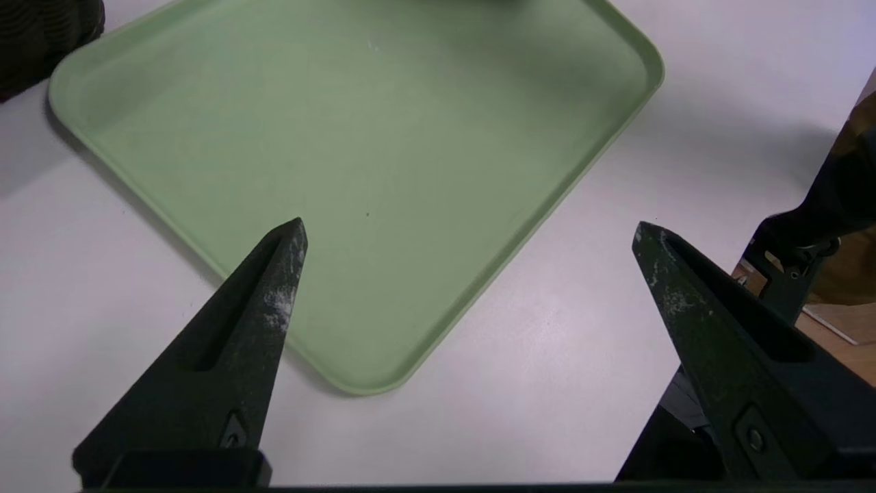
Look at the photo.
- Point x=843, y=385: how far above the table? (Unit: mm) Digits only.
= 210
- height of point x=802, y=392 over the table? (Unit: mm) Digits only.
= 210
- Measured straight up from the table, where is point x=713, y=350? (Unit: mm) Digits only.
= 192
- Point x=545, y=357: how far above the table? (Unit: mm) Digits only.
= 0
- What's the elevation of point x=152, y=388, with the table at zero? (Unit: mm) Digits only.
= 184
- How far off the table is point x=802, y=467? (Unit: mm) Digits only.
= 208
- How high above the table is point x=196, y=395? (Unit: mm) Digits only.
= 186
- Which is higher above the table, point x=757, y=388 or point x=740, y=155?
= point x=757, y=388
